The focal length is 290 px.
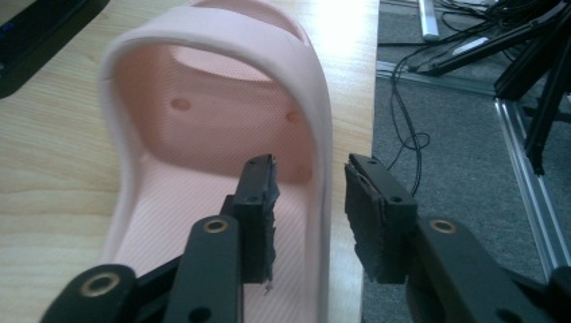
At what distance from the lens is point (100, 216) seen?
5.85 inches

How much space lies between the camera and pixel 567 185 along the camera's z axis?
960 millimetres

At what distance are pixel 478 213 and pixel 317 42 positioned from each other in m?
0.893

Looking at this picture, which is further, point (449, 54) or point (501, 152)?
point (449, 54)

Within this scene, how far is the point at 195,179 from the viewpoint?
16.3 cm

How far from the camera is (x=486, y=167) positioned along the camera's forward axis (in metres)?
0.978

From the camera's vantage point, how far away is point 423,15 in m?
1.439

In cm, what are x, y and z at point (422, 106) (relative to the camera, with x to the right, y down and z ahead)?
(52.6, -20.8, 111.8)

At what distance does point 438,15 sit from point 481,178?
982 mm

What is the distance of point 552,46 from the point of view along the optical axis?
0.954 m

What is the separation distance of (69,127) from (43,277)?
3.55 inches

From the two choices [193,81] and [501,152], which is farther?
[501,152]

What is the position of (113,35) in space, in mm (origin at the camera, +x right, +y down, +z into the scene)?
(-136, -100, 231)

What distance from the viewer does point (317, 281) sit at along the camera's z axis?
0.128 m

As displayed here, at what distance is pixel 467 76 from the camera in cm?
123.2

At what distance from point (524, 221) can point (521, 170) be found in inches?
7.85

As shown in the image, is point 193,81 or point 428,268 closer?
point 428,268
